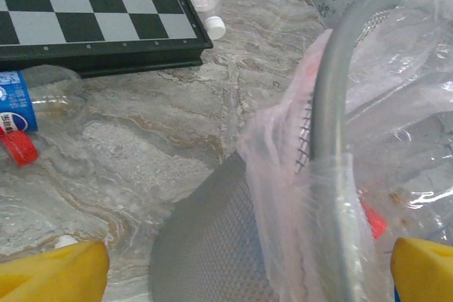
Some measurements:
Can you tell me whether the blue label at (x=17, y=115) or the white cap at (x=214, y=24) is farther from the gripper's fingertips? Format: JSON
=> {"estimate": "white cap"}
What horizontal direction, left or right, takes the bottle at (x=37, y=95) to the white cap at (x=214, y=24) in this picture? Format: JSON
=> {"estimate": "right"}
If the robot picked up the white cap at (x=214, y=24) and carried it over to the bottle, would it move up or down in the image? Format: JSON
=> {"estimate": "down"}
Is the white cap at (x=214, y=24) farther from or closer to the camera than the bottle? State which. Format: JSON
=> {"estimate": "farther"}
